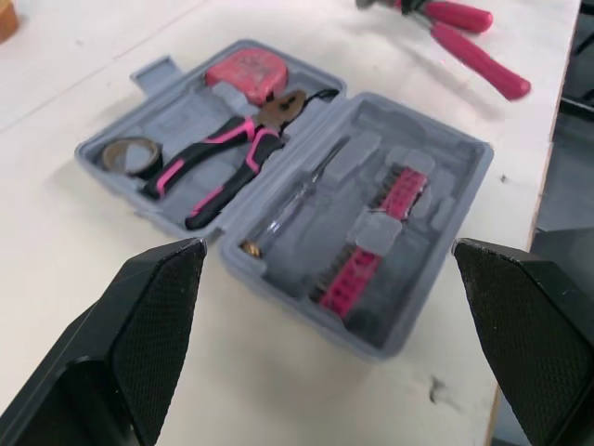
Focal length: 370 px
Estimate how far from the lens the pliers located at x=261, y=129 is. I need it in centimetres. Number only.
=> 27.6
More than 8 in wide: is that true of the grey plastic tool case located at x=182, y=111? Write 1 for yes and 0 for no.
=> 1
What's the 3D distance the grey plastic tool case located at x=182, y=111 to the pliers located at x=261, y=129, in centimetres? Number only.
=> 6.8
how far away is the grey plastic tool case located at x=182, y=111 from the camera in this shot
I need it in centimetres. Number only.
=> 28.9
